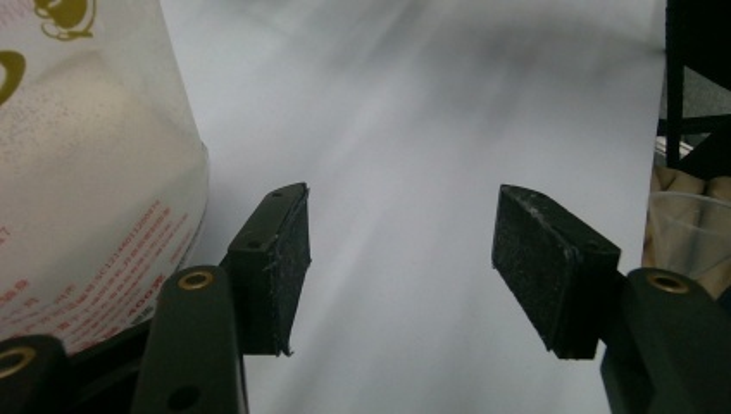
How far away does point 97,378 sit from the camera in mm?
62

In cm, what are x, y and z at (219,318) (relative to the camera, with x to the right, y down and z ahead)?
(-2.3, 1.8, 6.0)

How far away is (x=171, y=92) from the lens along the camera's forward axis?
10.7cm

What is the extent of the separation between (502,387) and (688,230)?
19.4 centimetres

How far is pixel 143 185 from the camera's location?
105 mm

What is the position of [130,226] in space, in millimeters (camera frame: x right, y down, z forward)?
(-66, 6, 105)

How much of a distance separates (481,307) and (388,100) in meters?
0.128

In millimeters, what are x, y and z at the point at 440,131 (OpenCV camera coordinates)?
(45, -45, 223)

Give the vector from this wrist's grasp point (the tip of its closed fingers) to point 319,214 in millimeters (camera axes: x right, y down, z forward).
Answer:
(-33, 2, 77)

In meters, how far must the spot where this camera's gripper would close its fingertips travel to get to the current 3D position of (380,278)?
0.077

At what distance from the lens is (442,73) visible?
24.2 centimetres

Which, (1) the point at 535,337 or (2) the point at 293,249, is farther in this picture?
(1) the point at 535,337

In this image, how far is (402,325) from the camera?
6.87 inches

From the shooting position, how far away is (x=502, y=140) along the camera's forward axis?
229 millimetres

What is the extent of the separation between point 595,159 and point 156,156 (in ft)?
0.802

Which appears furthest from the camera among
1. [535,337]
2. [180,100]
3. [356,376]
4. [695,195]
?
[695,195]

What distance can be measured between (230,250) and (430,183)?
5.93 inches

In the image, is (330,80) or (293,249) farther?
(330,80)

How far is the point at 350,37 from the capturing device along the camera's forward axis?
241 millimetres

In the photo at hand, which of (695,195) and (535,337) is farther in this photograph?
(695,195)

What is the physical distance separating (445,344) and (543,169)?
12.3cm

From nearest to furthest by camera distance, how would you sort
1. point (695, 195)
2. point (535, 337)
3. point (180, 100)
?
point (180, 100) → point (535, 337) → point (695, 195)

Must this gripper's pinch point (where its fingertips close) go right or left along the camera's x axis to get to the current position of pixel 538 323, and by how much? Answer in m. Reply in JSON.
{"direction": "right", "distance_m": 0.029}

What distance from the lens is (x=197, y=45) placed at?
21.7cm

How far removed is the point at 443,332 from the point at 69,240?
0.148 meters

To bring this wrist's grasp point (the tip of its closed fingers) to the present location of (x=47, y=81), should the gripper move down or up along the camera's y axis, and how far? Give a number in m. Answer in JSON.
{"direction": "up", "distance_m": 0.026}

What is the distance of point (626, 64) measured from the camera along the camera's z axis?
277 mm
